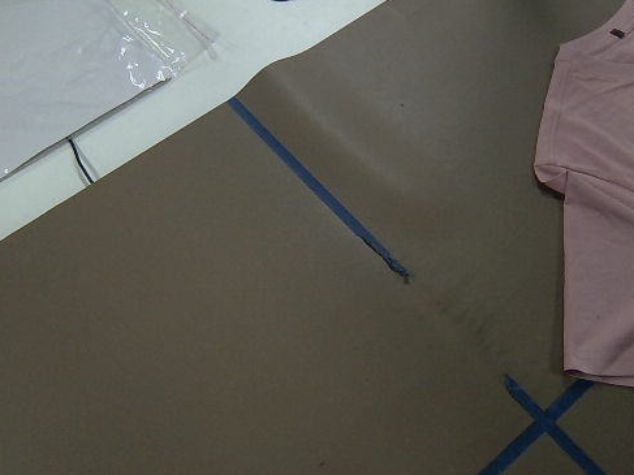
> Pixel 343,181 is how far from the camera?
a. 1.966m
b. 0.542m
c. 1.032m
b
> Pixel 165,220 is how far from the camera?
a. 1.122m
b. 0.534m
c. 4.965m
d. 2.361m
b
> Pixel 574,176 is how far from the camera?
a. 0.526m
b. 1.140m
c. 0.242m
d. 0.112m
a
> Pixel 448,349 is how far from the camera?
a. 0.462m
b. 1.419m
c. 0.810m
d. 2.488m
a
